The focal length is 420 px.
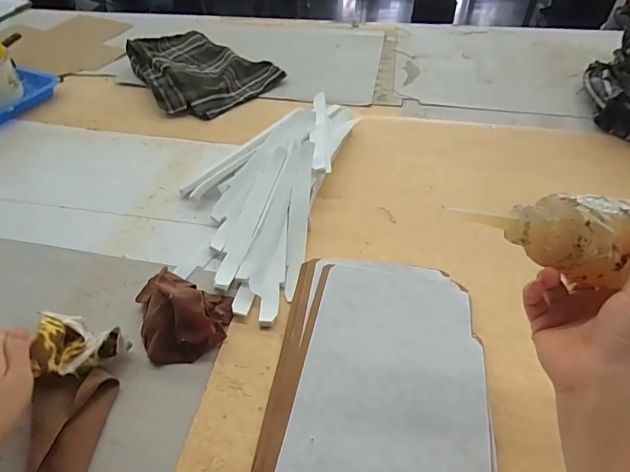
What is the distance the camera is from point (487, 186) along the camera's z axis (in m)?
0.641

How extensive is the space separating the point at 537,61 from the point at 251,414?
0.890 meters

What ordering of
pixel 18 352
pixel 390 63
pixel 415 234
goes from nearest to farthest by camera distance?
pixel 18 352
pixel 415 234
pixel 390 63

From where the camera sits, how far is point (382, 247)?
56.0 cm

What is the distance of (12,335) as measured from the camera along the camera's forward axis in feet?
1.153

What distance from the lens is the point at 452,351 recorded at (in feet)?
1.447

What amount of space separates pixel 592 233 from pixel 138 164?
2.127 feet

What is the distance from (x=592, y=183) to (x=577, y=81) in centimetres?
31.6

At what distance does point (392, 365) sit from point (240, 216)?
277 millimetres

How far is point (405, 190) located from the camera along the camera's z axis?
0.638m

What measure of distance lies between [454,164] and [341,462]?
18.66 inches

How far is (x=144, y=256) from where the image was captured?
54.1 cm

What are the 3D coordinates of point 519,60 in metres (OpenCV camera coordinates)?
(0.420, -0.363, 0.899)

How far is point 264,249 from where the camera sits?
53.2cm

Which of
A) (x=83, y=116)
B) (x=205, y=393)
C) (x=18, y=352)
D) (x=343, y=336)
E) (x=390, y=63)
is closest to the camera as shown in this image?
(x=18, y=352)

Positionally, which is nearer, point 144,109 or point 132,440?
point 132,440

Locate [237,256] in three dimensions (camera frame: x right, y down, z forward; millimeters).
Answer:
(-97, 26, 522)

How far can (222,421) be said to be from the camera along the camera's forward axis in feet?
1.276

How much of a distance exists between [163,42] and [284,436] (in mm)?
874

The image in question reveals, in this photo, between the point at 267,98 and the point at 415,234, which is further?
the point at 267,98

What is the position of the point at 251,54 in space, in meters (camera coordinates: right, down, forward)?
(-0.140, -0.399, 0.921)

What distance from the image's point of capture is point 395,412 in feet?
1.298

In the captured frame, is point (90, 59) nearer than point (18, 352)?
No
